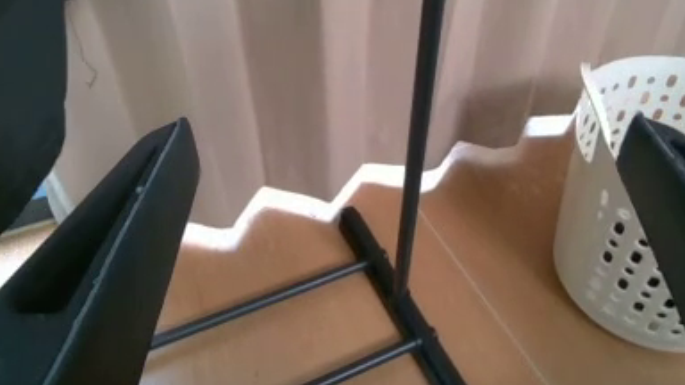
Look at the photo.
Camera distance of point [211, 271]? [mm]

1007 mm

depth from camera for point [509, 380]
[mm]

871 mm

I'd like to know the distance between point [591, 65] and point [659, 8]. [mm]

176 mm

Estimate the distance from the camera to point [395, 57]. [mm]

972 mm

Roughly how far is point [653, 50] from point [484, 189] in the actual scene? [mm]

512 mm

